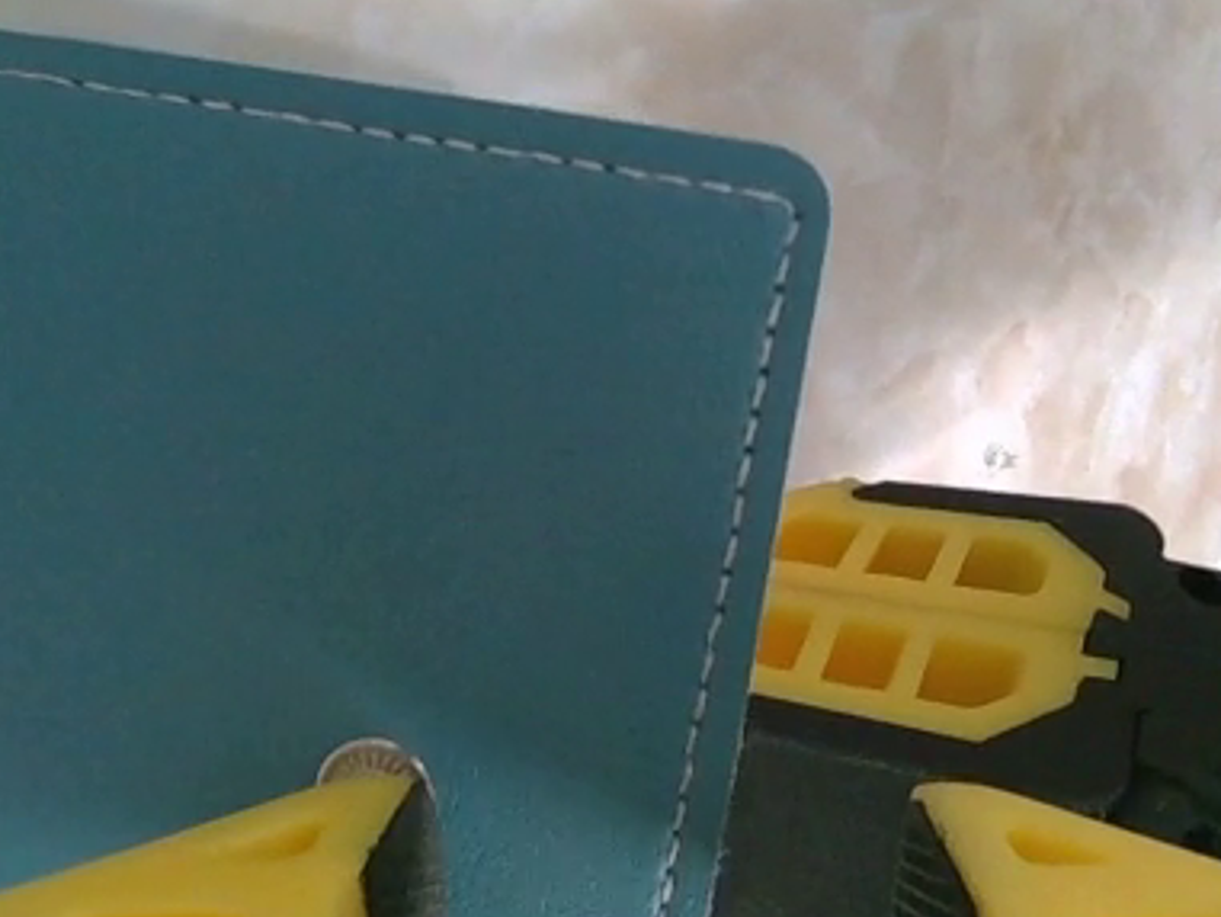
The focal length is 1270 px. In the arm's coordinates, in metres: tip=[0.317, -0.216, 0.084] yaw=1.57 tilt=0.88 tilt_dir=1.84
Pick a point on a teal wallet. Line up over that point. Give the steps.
Teal wallet: pixel (312, 415)
Where the gripper would land: (669, 839)
Error right in the picture ≈ -0.011 m
Error up in the picture ≈ 0.030 m
Picture right, in the arm's axes = (cos(yaw), sin(yaw)) = (cos(1.57), sin(1.57)) = (0.001, 1.000)
Picture up, in the arm's axes = (-sin(yaw), cos(yaw)) = (-1.000, 0.001)
Move = error right × picture right + error up × picture up = -0.011 × (0.001, 1.000) + 0.030 × (-1.000, 0.001) = (-0.030, -0.011) m
Goal = tip + move = (0.317, -0.216) + (-0.030, -0.011) = (0.287, -0.227) m
Length of the move = √((-0.030)² + (-0.011)²) = 0.032 m
Lined up to begin with (within 0.02 m)? 0.032 ≥ 0.02, so no
